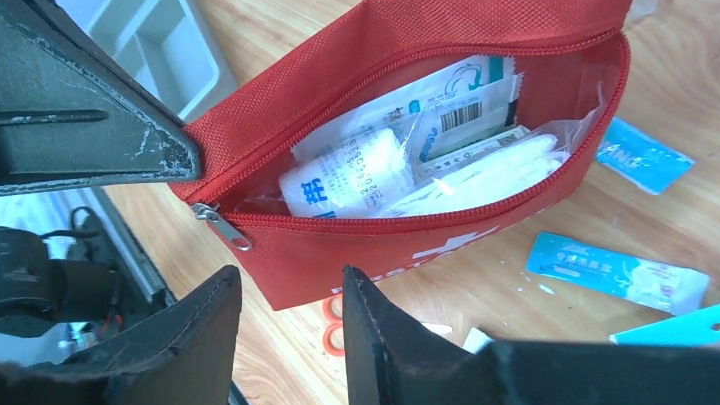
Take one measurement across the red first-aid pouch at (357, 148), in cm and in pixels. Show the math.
True span ≈ 16.3 cm
Endpoints: (200, 218), (621, 32)
Span in the image = √((621 − 200)² + (218 − 32)²) = 460 px
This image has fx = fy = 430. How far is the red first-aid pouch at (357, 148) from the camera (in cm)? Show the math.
Depth = focal length × true span / span in the image = 430 × 16.3 / 460 = 15.2 cm
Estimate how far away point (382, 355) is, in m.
0.073
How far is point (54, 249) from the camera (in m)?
0.509
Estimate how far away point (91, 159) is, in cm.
14.9
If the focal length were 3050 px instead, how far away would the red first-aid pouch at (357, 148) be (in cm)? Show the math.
Depth = focal length × true span / span in the image = 3050 × 16.3 / 460 = 108.1 cm
